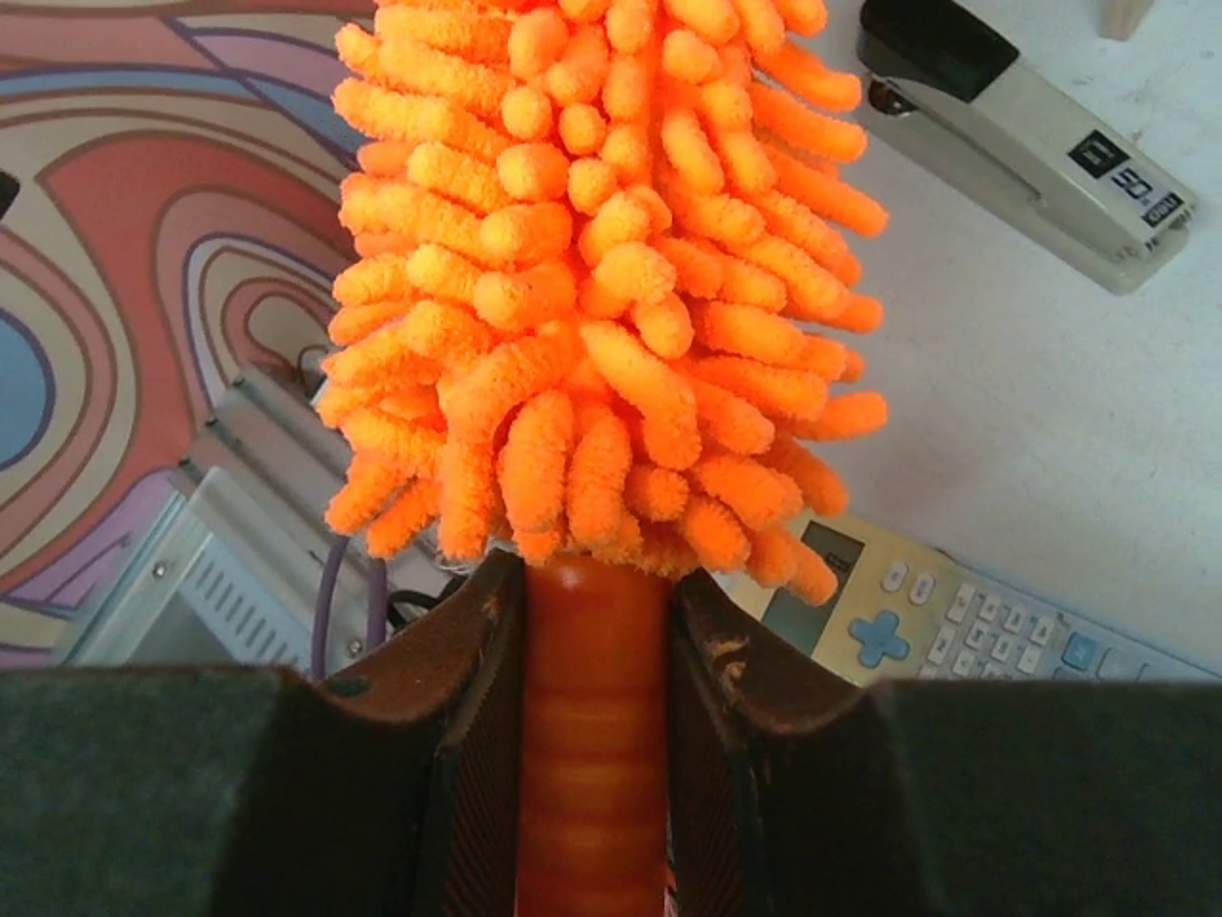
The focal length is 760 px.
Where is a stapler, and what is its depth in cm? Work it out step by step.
Location: (957, 96)
Edge pixels: (859, 31), (1183, 247)
Span in the image = sqrt((1183 - 859)^2 + (247 - 31)^2) = 389 px
Real span: about 14.8 cm
Distance = focal length * real span / span in the image = 760 * 14.8 / 389 = 28.9 cm
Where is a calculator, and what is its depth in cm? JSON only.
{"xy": [909, 612], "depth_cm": 27.2}
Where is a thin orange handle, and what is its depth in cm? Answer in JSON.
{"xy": [592, 822], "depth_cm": 10.8}
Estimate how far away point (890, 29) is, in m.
0.293
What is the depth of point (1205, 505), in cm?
25.9
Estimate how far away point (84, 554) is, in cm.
44.7
